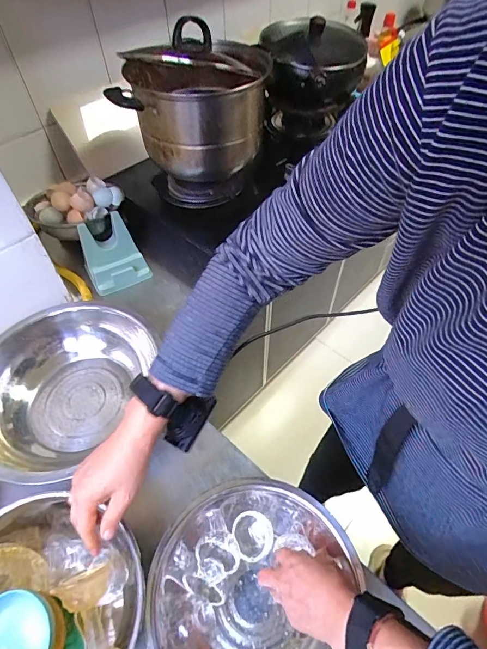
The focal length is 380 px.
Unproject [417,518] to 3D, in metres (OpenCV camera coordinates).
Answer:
(0.215, 0.240, 0.469)

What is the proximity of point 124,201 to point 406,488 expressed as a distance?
0.768 metres

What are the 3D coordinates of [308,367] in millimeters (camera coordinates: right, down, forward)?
(267, 178, 1554)

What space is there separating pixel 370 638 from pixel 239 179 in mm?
753

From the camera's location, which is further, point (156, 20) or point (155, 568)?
point (156, 20)

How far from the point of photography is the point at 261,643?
0.446m

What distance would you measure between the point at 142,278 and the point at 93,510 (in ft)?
1.666

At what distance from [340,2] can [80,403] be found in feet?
4.707

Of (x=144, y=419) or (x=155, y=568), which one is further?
(x=155, y=568)

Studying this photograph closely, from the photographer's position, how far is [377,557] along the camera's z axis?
1102 mm

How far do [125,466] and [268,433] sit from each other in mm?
1232

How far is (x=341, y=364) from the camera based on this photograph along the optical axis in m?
1.618

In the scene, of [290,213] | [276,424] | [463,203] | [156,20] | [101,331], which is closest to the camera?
[463,203]

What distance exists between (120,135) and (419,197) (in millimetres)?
980

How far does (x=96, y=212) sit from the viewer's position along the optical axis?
0.756m

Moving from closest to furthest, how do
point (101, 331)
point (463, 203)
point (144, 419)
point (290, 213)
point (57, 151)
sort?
point (463, 203)
point (290, 213)
point (144, 419)
point (101, 331)
point (57, 151)

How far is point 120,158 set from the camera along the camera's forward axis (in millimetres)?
971

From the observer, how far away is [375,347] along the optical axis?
5.268 feet

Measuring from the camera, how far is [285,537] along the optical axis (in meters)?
0.485

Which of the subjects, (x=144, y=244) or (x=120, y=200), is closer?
(x=120, y=200)

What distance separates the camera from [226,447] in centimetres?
59.2

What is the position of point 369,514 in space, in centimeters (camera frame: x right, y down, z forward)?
(40.1, 60.3, 120.3)

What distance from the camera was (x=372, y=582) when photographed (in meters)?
0.496
